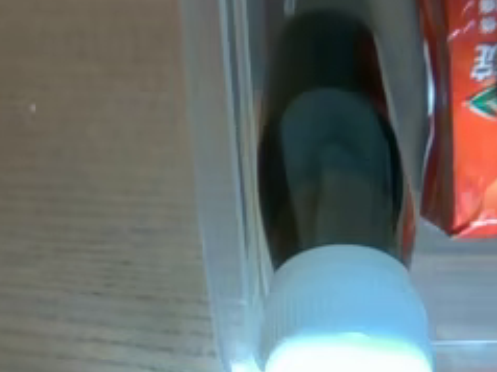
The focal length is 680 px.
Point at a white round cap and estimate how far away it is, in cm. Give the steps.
Pixel: (347, 354)
Endpoints: (264, 338), (429, 338)
Size in the image = 429 − 264 = 165 px
Physical size ≈ 2.9 cm
Distance = focal length × physical size ÷ size in the image = 680 × 2.9 ÷ 165 = 12.0 cm
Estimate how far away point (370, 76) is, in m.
0.162
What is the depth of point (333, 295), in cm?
12.1
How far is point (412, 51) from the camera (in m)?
0.211
